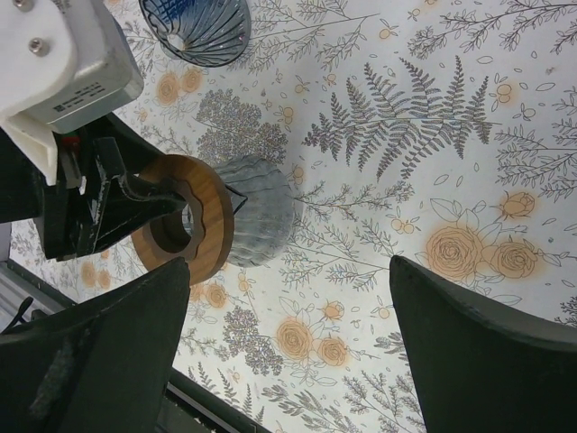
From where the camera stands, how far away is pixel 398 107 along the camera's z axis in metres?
0.292

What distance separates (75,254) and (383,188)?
233 millimetres

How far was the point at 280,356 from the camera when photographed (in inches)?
14.12

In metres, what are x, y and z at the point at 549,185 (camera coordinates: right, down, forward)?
(0.178, -0.024, 0.242)

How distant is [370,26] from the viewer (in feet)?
0.986

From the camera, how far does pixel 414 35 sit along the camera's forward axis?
0.283 m

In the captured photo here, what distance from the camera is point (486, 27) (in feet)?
0.843

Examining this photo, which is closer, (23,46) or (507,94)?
(23,46)

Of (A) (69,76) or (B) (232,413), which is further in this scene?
(B) (232,413)

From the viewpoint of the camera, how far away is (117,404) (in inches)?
3.44

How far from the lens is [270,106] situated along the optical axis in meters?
0.354

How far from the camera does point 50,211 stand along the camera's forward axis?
0.176 metres

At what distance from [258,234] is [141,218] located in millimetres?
101

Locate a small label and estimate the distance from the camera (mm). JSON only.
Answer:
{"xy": [77, 95], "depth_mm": 130}

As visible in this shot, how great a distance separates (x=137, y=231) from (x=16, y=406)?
0.760 ft

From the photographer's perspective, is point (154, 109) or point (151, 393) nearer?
point (151, 393)

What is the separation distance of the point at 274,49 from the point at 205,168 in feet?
0.562

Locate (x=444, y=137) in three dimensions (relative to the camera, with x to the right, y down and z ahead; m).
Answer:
(0.119, -0.065, 0.275)
